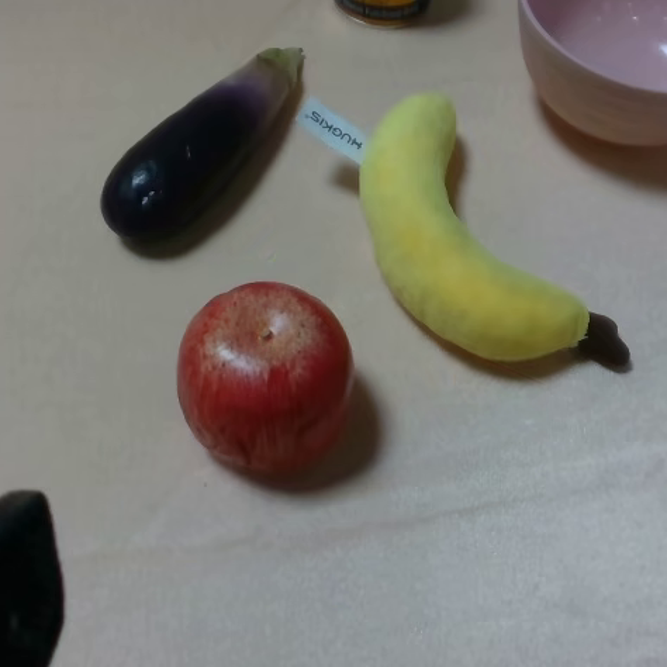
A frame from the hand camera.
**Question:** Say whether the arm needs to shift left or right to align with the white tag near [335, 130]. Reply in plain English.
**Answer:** Pretty sure it's left.

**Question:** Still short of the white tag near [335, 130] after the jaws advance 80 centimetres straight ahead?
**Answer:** Nope

